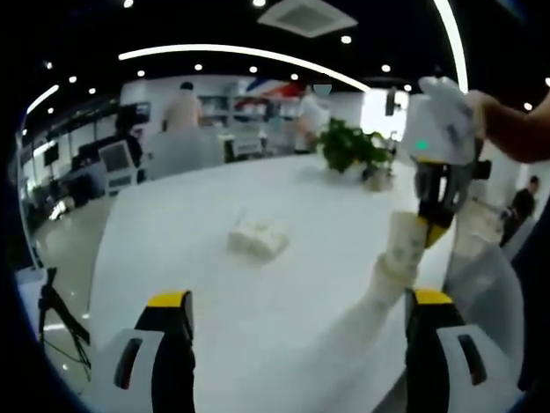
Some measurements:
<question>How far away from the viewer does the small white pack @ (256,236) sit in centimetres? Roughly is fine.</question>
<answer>Depth: 38 cm.</answer>
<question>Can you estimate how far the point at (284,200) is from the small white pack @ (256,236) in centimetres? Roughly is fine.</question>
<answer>It's about 30 cm.</answer>
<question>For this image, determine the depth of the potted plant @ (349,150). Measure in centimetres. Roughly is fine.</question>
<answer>Roughly 74 cm.</answer>
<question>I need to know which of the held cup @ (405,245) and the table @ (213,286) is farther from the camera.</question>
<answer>Looks like the table.</answer>
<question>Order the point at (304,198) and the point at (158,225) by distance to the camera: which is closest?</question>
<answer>The point at (158,225) is closer to the camera.</answer>
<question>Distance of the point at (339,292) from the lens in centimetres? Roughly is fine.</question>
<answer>The depth is 30 cm.</answer>
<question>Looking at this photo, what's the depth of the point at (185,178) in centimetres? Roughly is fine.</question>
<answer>Looks like 91 cm.</answer>
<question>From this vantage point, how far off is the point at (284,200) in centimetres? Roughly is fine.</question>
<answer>It's roughly 66 cm from the lens.</answer>
